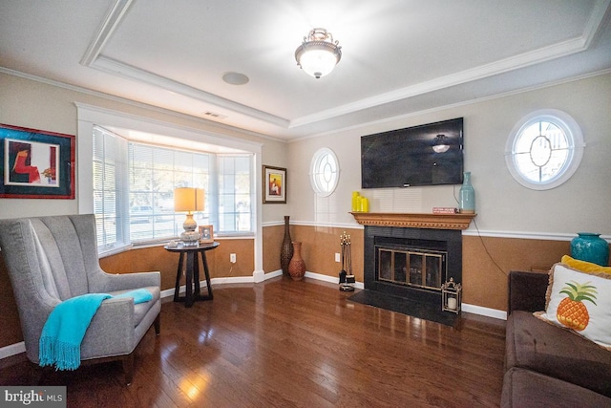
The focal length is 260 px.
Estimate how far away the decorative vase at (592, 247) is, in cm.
218.4
